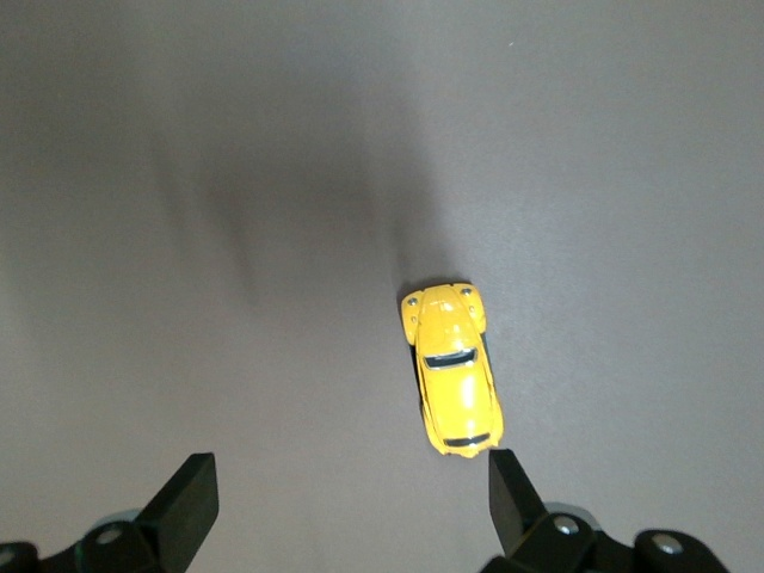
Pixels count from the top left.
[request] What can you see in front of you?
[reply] I see a small yellow toy car from above on a smooth grey surface, with the two black fingers of my gripper at the bottom of the view.
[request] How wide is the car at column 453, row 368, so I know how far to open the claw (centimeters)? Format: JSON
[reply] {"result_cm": 4.1}
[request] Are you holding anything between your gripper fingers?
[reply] No, they're empty.
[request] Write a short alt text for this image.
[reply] A yellow toy car sits on a plain grey surface near a black gripper.
